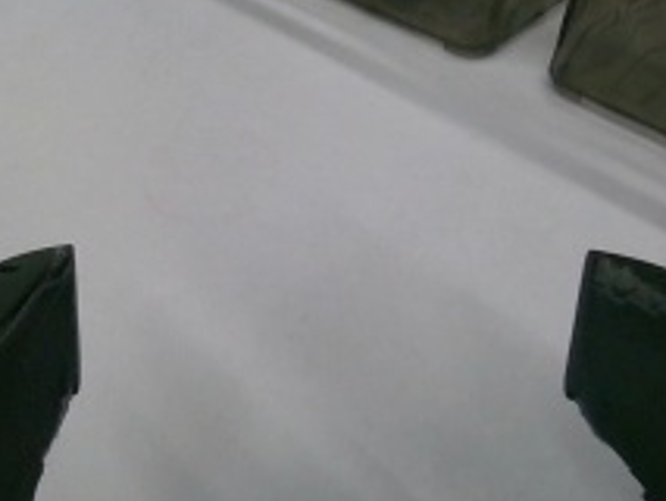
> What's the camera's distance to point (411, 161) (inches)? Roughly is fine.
I'd estimate 8 inches.
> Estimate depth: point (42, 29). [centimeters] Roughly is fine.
I'd say 25 centimeters.
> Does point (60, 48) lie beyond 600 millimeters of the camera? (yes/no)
no
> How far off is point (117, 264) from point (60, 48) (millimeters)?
Estimated: 113 millimeters.
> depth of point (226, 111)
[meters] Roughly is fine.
That's 0.21 meters.
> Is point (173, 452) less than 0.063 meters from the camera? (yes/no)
no
